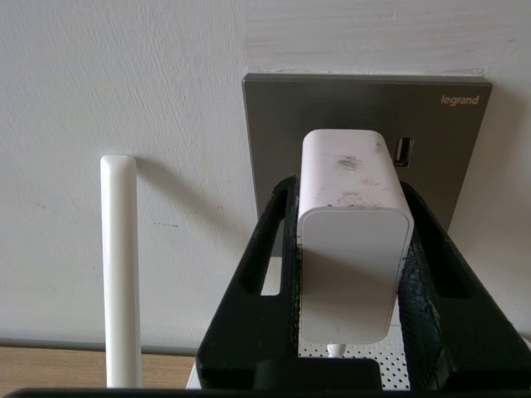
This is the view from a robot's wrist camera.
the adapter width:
0.030 m.
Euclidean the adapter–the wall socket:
0.063 m.
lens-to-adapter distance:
0.094 m.
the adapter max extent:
0.073 m.
